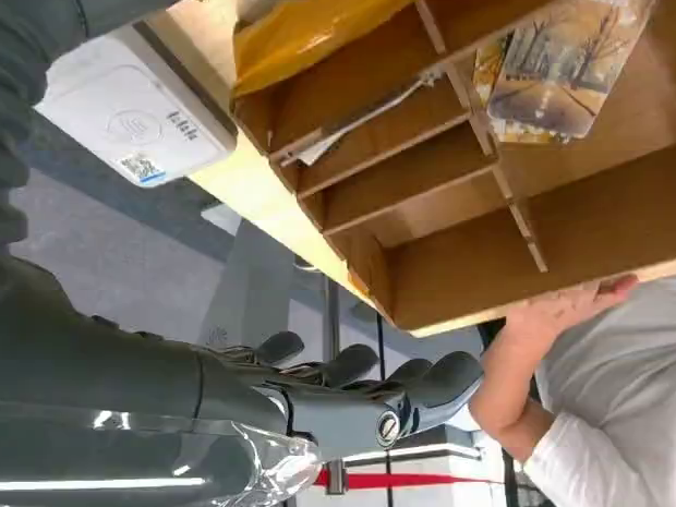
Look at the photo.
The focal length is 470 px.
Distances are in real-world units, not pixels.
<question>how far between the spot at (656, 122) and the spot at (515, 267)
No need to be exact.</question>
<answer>Approx. 4in.</answer>
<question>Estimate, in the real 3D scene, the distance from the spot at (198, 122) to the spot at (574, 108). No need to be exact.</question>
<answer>Approx. 8in.</answer>
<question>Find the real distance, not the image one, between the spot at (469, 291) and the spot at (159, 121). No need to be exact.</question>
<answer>Approx. 8in.</answer>
